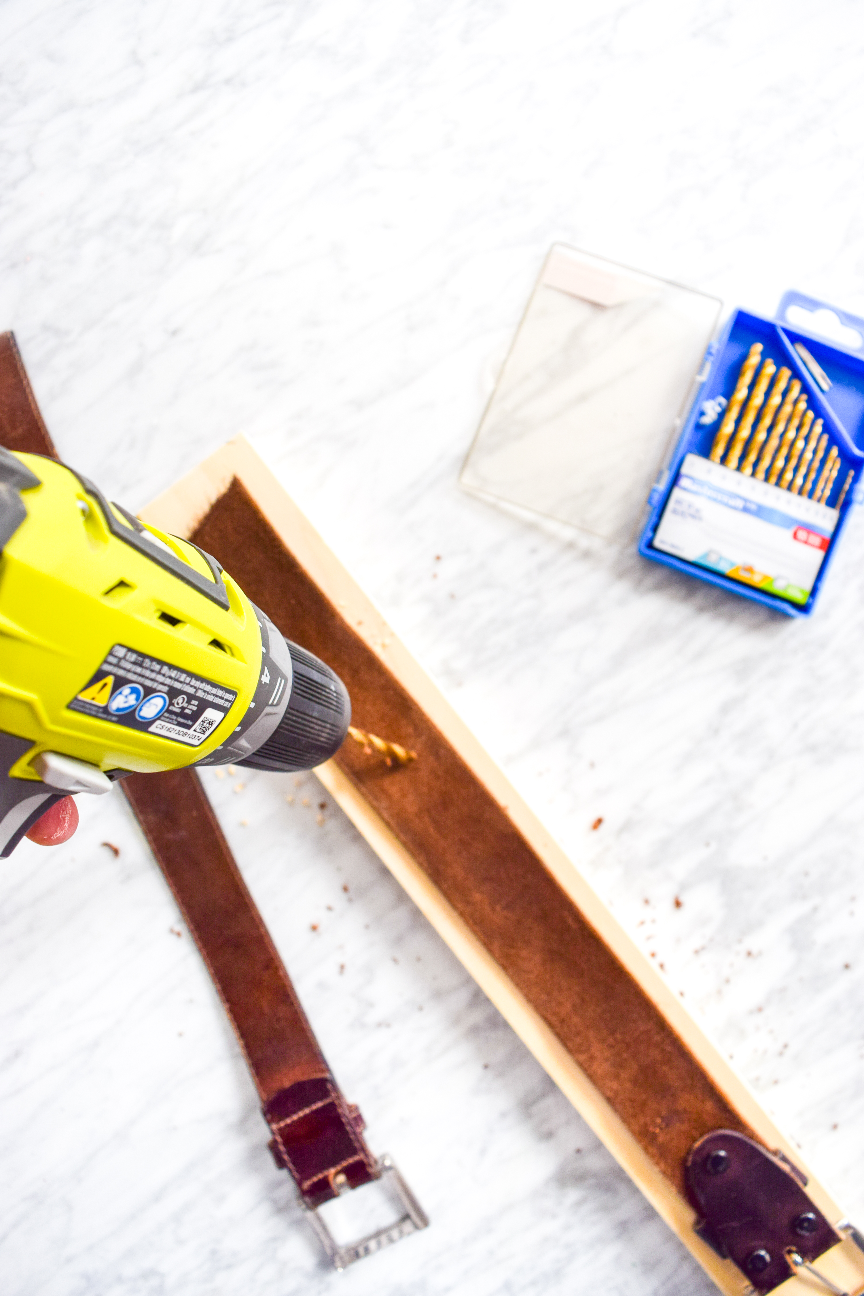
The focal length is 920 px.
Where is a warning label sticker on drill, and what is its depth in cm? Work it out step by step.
Pixel: (154, 698)
Endpoints: (86, 683), (227, 713)
Span in pixels = sqrt((227 - 86)^2 + (713 - 683)^2) = 144 px
Real span ≈ 4.4 cm
Distance from the camera = focal length * real span / span in pixels = 920 * 4.4 / 144 = 28.1 cm
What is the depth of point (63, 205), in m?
0.471
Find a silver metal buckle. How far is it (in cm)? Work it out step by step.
Pixel: (380, 1235)
Endpoints: (324, 1248), (414, 1195)
Span in pixels = sqrt((414 - 324)^2 + (1248 - 1195)^2) = 104 px
Real span ≈ 5.1 cm
Distance from the camera = focal length * real span / span in pixels = 920 * 5.1 / 104 = 45.1 cm
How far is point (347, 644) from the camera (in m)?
0.443
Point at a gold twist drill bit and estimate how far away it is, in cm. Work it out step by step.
Pixel: (736, 402)
Endpoints: (714, 461), (759, 342)
Span in pixels = sqrt((759 - 714)^2 + (461 - 342)^2) = 127 px
Real span ≈ 6.1 cm
Distance from the camera = focal length * real span / span in pixels = 920 * 6.1 / 127 = 44.2 cm
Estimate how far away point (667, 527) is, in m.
0.441
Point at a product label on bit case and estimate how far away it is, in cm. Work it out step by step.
Pixel: (745, 529)
Endpoints: (669, 499), (823, 559)
Span in pixels = sqrt((823 - 669)^2 + (559 - 499)^2) = 165 px
Real span ≈ 7.9 cm
Distance from the camera = focal length * real span / span in pixels = 920 * 7.9 / 165 = 44.0 cm
